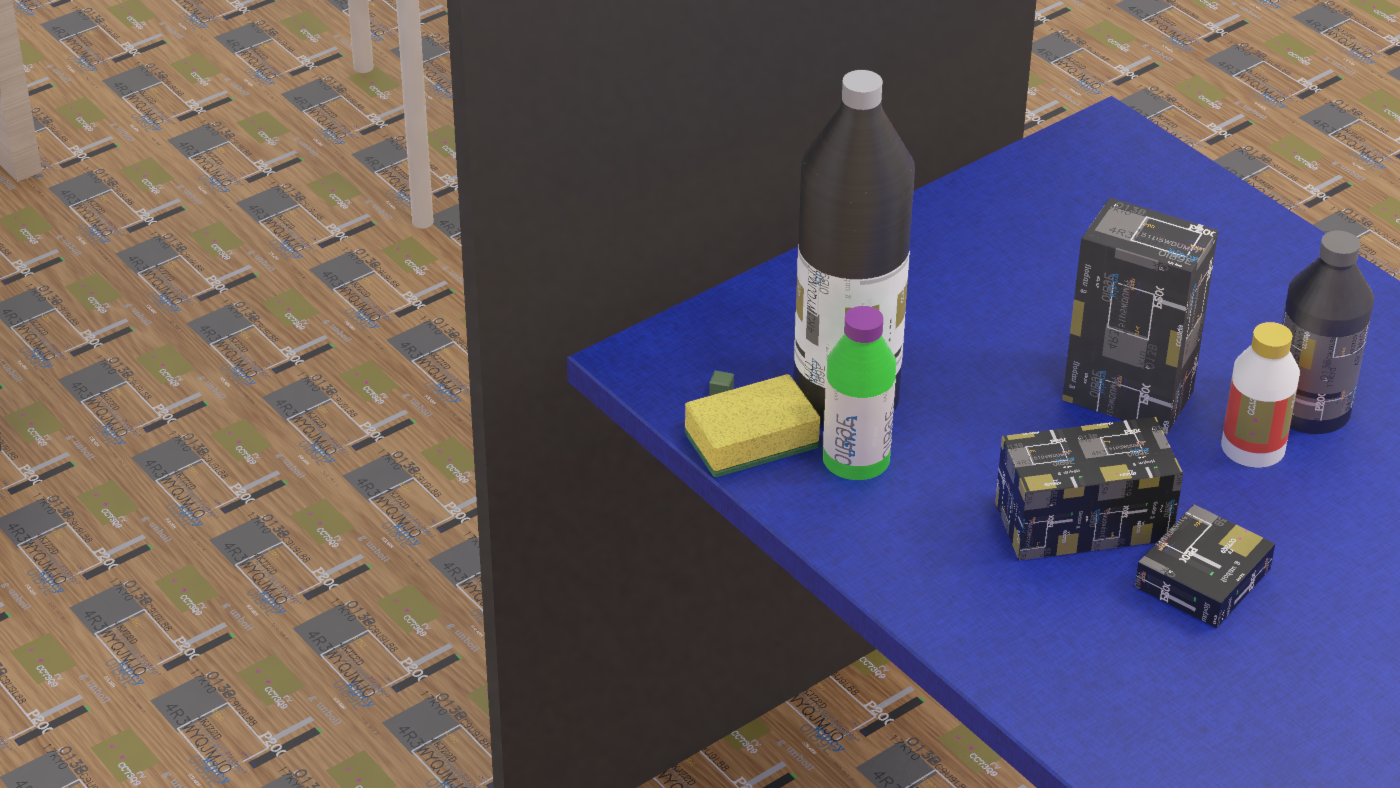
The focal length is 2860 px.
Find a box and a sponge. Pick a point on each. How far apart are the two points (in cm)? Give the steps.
Box: pixel (1087, 488), depth ~ 217.8 cm
Sponge: pixel (752, 425), depth ~ 228.4 cm
Offset in the image plane ~ 25.7 cm
Depth offset = 228.4 - 217.8 = 10.6 cm
Distance = sqrt(offset in the image plane**2 + depth offset**2) = sqrt(25.7**2 + 10.6**2) = 27.8 cm
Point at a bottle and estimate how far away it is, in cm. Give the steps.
Location: (1328, 333)
Edge pixels: (1282, 323), (1365, 340)
Size in pixels = sqrt((1365 - 1282)**2 + (340 - 323)**2) = 85 px
Real size ~ 6.6 cm
Distance = focal length * real size / size in pixels = 2860 * 6.6 / 85 = 222.1 cm
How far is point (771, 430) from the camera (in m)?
2.280
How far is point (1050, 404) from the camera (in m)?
2.358
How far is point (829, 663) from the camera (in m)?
3.145
